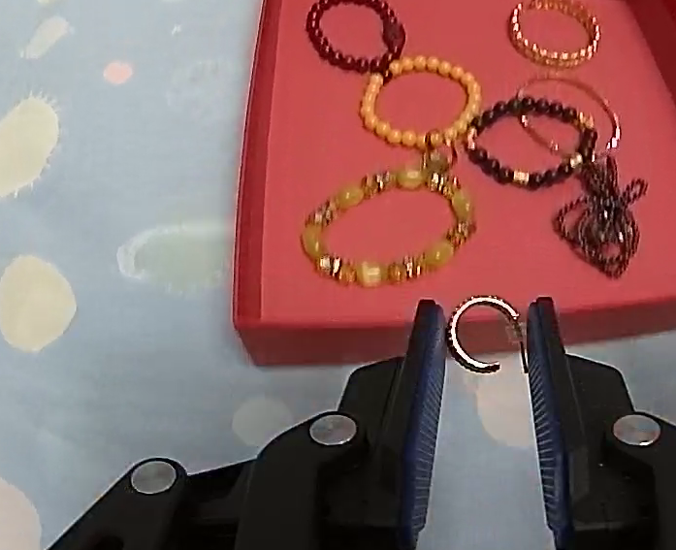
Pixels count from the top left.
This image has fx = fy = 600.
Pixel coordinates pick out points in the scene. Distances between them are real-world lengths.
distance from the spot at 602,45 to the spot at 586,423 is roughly 0.315 meters
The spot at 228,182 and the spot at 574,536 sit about 0.243 meters from each other.
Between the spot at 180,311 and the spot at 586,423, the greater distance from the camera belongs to the spot at 180,311.
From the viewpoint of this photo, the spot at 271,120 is 0.298 meters away.
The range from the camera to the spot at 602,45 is 0.321 meters.
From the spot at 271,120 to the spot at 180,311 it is 0.109 meters.
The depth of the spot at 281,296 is 0.257 meters.
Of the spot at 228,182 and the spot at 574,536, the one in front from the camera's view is the spot at 574,536.
